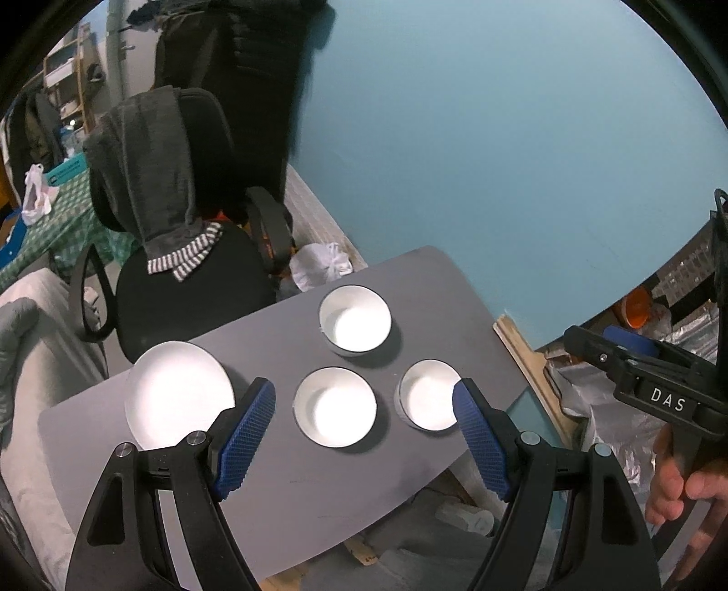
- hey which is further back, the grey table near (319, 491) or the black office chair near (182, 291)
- It would be the black office chair.
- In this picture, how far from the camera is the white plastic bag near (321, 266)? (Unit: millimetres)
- Approximately 899 millimetres.
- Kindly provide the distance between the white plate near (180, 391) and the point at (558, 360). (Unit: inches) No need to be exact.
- 27 inches
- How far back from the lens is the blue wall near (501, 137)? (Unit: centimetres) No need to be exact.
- Around 37 centimetres.
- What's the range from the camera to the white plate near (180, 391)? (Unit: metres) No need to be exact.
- Roughly 0.33 metres from the viewpoint.
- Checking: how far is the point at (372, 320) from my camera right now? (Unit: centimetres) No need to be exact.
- The camera is 45 centimetres from the point at (372, 320).
